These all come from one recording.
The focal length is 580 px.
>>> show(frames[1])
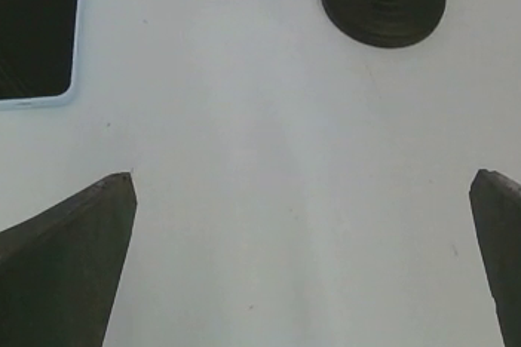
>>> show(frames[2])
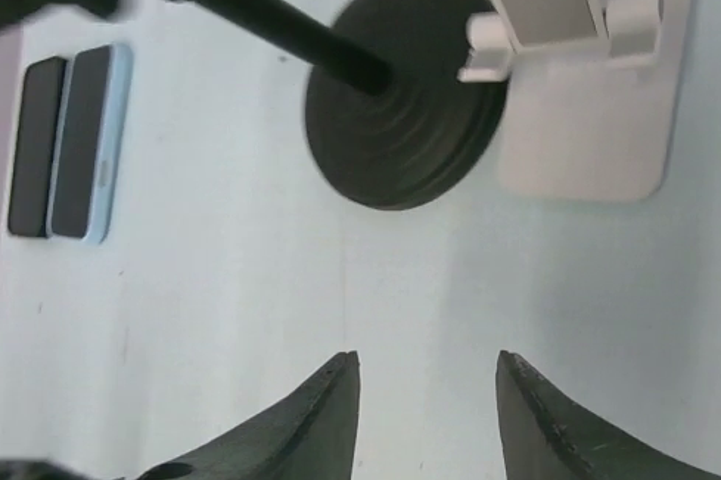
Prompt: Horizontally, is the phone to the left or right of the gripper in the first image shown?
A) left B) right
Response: A) left

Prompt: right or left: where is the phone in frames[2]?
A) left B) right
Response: A) left

